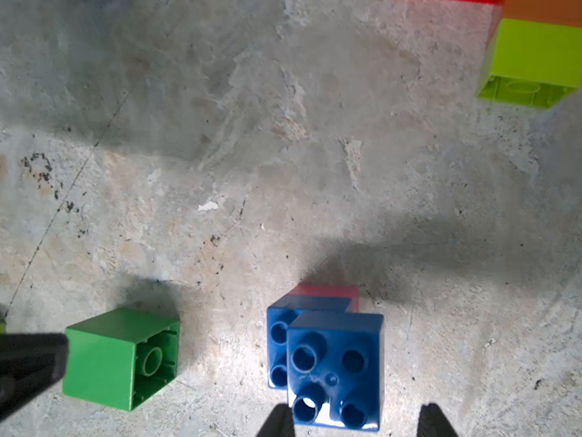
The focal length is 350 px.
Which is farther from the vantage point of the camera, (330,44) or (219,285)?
(219,285)

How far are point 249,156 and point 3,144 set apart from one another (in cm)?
15.3

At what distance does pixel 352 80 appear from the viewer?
0.169 m

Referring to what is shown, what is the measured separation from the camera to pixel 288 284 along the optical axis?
0.183 meters

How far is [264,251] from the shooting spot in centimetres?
18.7

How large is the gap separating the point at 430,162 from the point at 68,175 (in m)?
0.202

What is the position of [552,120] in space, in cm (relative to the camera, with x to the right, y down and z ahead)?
(11.8, -4.2, 14.1)

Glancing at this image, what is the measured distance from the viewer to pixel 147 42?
0.204m

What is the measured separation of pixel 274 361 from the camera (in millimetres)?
142

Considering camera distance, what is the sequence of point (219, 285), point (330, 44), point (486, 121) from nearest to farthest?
point (486, 121), point (330, 44), point (219, 285)

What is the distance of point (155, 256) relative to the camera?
207 mm

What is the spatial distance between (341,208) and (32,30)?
0.202 metres

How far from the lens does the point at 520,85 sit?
0.439 feet

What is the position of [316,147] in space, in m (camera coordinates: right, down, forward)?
(0.014, -0.033, 0.176)

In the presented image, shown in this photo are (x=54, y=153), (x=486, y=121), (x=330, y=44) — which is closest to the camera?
(x=486, y=121)

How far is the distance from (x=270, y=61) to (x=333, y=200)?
73 millimetres

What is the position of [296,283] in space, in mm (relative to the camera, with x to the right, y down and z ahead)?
(4, 31, 182)

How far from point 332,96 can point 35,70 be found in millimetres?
175

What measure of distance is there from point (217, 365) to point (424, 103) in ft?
0.547

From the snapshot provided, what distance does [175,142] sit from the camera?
20.1 cm

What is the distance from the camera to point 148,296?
0.686ft

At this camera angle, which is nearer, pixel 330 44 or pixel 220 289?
pixel 330 44
